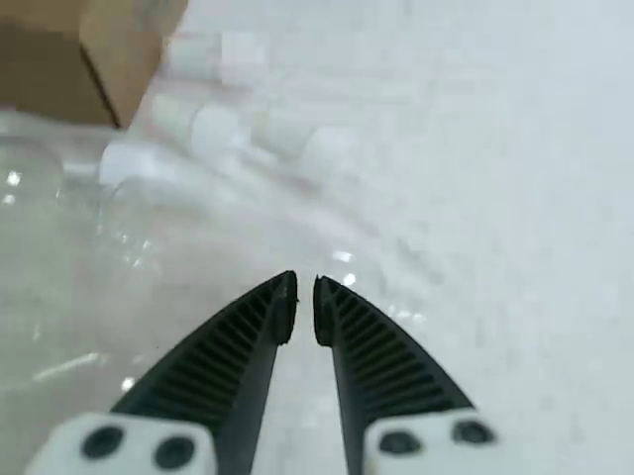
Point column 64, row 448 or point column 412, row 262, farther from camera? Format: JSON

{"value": "point column 412, row 262"}

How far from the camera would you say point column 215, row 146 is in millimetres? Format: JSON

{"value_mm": 204}

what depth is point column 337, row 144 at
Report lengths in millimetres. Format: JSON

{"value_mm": 214}

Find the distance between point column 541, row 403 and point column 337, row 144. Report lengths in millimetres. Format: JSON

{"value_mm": 142}

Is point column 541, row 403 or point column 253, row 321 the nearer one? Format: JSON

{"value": "point column 253, row 321"}

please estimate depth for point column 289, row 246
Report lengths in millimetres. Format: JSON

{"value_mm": 197}

